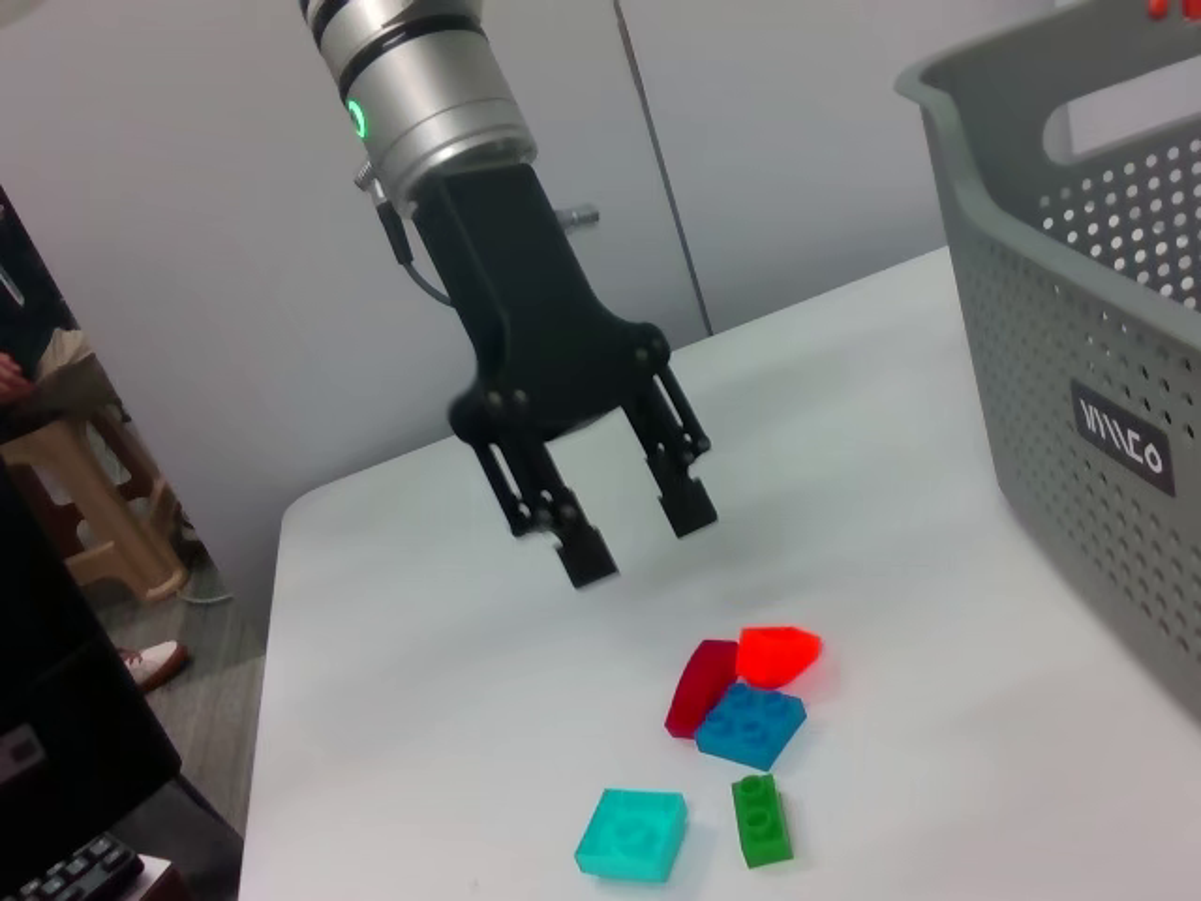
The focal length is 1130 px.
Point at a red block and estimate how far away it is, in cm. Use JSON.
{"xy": [706, 676], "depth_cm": 46.1}
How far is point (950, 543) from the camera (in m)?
0.506
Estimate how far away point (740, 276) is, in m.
0.825
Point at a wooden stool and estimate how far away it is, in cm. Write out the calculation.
Pixel: (136, 554)
Opposite edges: (53, 423), (163, 598)
Apparent span = sqrt((163 - 53)**2 + (598 - 423)**2) = 207 px
Actual span ~ 35.8 cm
Depth = focal length * actual span / apparent span = 1130 * 35.8 / 207 = 195.4 cm
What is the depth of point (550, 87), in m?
0.749
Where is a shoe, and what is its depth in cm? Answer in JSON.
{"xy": [156, 665], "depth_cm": 182.8}
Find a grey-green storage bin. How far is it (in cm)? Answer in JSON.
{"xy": [1061, 423], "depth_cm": 39.9}
